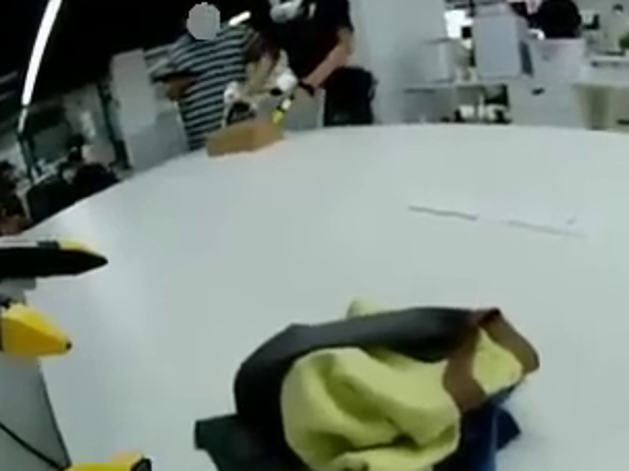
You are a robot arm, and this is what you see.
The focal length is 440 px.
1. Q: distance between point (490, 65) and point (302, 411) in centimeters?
~262.4 cm
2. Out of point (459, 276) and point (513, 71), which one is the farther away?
That's point (513, 71).
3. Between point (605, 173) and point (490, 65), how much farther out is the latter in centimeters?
I'd say 174.5 cm.
